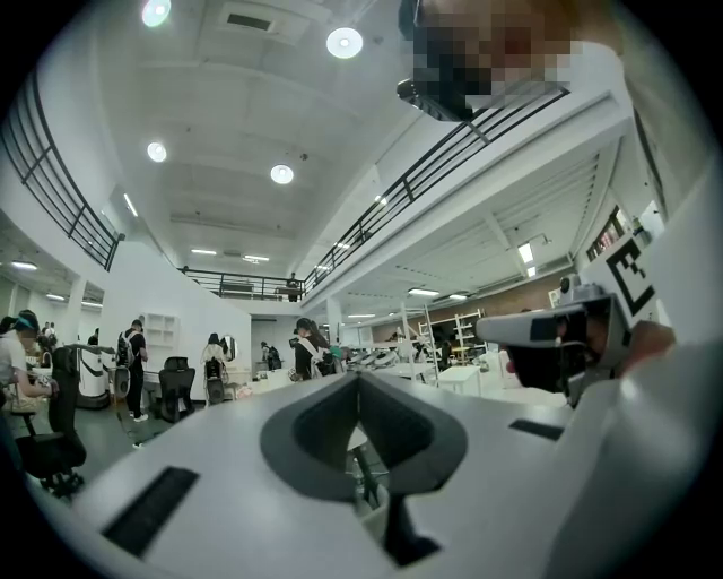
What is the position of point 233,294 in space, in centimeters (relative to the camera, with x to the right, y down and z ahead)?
(-435.5, 17.5, 506.8)

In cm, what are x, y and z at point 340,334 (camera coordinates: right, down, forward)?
(-44.6, 103.1, 382.9)

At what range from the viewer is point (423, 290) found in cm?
410.5

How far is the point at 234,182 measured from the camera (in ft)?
13.036

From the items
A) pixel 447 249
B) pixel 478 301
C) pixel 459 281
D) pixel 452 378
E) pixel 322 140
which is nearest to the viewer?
pixel 452 378

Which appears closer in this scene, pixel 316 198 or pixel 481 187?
pixel 481 187

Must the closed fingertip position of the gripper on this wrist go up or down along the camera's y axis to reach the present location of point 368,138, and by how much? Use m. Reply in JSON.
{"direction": "up", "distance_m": 3.649}

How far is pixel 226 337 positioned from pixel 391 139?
561.4 cm

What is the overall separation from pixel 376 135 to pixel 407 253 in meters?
3.131

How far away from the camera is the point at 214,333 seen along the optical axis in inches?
119.41

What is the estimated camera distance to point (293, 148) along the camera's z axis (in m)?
3.521

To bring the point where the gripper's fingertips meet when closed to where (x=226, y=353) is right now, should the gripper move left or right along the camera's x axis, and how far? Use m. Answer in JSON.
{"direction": "left", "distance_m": 2.974}

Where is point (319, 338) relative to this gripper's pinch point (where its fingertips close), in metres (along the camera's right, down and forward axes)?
(-0.470, 0.505, 1.749)

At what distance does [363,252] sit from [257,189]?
14.780 ft

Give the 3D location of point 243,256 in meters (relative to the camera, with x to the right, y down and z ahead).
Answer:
(-5.617, -1.613, 7.203)

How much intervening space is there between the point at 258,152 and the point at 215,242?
189.44 inches

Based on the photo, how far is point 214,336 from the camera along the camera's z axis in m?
2.695

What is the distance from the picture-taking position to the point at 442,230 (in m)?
1.861

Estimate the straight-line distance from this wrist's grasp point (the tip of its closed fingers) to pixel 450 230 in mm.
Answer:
2200

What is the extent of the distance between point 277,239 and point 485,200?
7481 millimetres

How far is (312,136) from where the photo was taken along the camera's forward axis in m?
3.303

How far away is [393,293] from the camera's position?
550.1cm

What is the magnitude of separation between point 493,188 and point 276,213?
6.376 metres

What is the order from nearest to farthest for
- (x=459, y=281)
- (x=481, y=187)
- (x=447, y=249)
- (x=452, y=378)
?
(x=481, y=187)
(x=452, y=378)
(x=447, y=249)
(x=459, y=281)

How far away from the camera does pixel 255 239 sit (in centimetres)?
655.1

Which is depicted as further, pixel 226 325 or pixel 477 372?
pixel 226 325

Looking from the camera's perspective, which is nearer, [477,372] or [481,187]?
[481,187]
